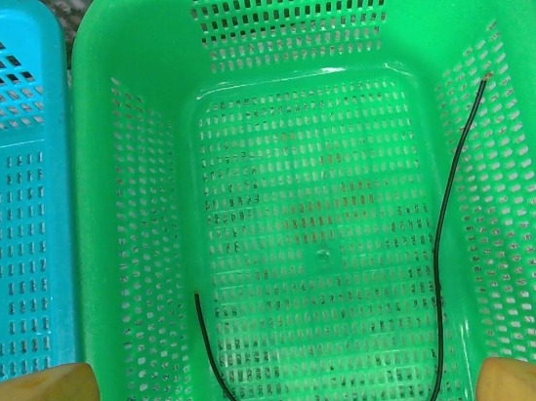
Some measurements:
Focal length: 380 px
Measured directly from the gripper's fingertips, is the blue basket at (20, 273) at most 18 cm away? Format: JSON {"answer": false}
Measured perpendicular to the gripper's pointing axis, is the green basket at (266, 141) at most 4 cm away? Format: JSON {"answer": true}
